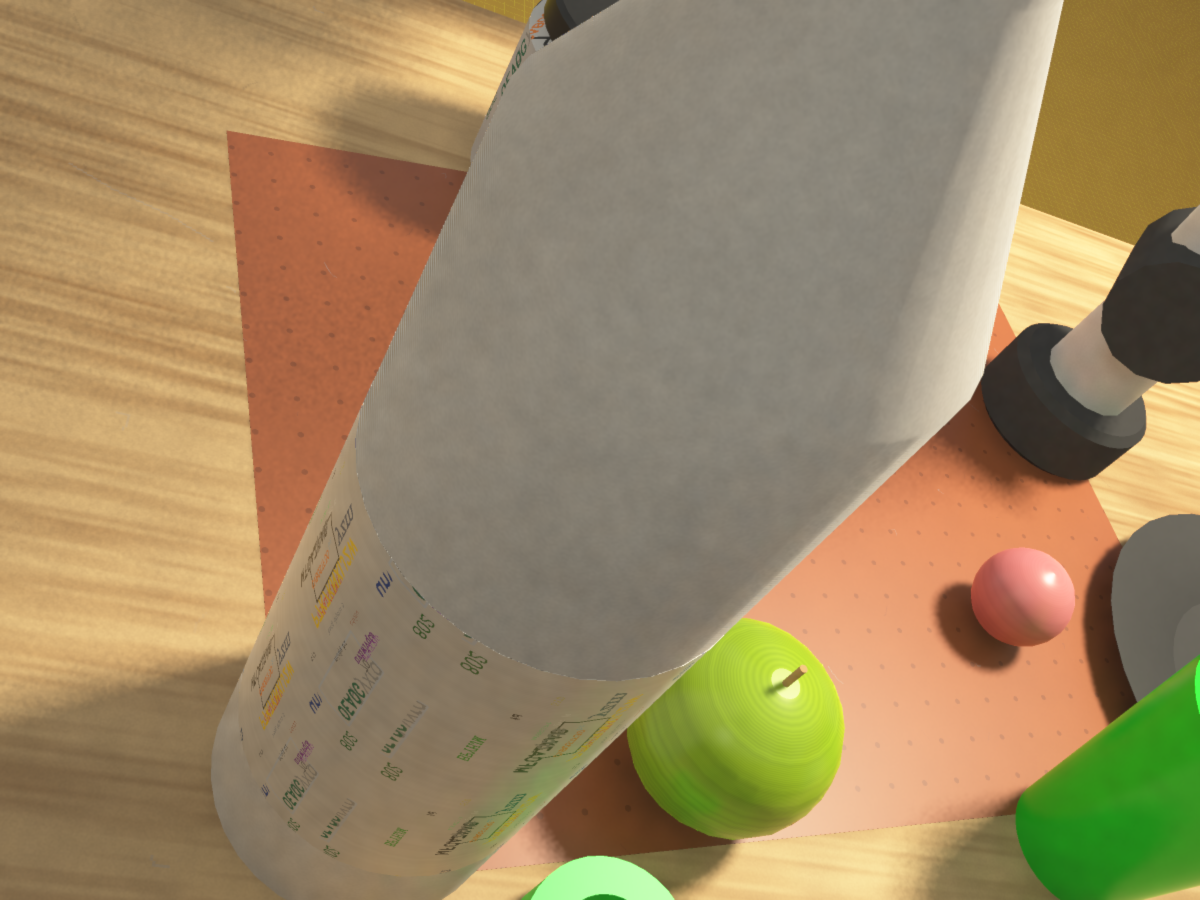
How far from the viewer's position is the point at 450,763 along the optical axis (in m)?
0.255

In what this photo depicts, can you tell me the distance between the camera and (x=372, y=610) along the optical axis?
23.4 centimetres

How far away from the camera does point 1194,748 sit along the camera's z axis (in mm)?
377

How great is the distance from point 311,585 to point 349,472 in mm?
34

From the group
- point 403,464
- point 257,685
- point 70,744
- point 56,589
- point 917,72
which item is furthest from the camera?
point 56,589

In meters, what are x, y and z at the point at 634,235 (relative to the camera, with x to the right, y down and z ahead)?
(0.005, -0.028, 0.162)

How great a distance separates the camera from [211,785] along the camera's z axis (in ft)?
1.119

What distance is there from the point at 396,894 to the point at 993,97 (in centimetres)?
25.2

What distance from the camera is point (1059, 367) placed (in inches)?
22.51

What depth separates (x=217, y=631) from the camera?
368 mm

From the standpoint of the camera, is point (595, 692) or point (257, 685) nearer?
point (595, 692)

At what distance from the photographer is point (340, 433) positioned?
16.86 inches

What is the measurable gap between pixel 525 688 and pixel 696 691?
14.2 centimetres

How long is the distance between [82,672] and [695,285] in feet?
0.841

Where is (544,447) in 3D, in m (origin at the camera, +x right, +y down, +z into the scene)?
(-0.008, 0.000, 0.183)

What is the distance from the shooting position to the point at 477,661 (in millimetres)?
224

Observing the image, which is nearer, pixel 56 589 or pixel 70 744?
pixel 70 744

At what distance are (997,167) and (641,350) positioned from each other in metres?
0.052

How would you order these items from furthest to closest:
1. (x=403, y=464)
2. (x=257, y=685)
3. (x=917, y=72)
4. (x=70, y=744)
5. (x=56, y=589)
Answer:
(x=56, y=589)
(x=70, y=744)
(x=257, y=685)
(x=403, y=464)
(x=917, y=72)

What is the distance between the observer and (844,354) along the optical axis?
16.4 cm

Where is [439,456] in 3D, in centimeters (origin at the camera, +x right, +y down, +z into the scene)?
(-2.6, 0.1, 20.1)

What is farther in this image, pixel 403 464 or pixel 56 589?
pixel 56 589

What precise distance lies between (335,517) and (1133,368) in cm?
41.3
